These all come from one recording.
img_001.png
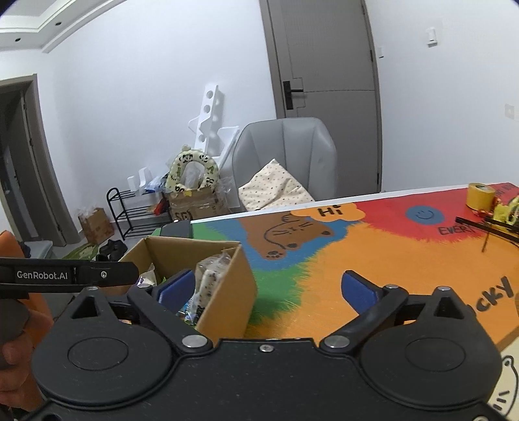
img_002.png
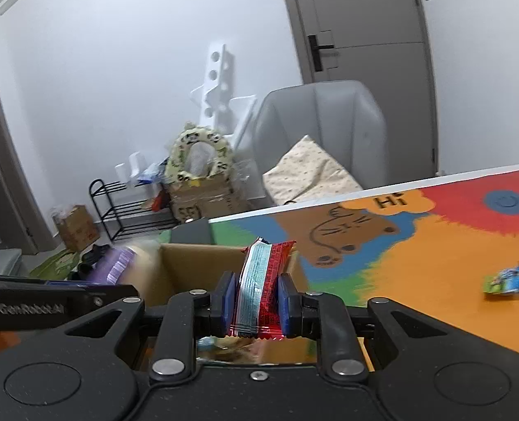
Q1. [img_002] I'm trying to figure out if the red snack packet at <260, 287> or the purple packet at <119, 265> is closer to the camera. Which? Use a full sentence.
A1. When the red snack packet at <260, 287> and the purple packet at <119, 265> are compared by distance to the camera, the closer is the red snack packet.

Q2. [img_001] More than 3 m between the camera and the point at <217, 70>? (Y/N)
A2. N

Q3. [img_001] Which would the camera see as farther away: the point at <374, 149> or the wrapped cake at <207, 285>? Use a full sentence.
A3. For the point at <374, 149> versus the wrapped cake at <207, 285>, the deeper object is the point at <374, 149>.

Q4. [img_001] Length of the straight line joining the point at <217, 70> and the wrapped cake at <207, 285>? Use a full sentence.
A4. The straight-line distance between the point at <217, 70> and the wrapped cake at <207, 285> is 1.89 m.

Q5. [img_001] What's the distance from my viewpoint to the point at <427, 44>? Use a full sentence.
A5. From where the picture was taken, the point at <427, 44> is about 0.85 m away.

